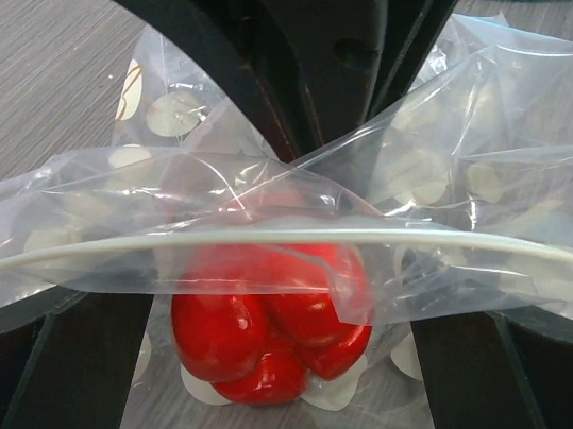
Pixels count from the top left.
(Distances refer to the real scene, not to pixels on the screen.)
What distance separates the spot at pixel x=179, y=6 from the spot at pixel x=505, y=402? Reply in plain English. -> roughly 9.8 cm
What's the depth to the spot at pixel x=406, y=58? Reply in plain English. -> Approximately 12.0 cm.
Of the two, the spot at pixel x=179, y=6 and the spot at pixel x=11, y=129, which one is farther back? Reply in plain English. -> The spot at pixel x=11, y=129 is the farther one.
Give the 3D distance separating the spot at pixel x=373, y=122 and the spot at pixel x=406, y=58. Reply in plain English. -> I'd say 2.4 cm.
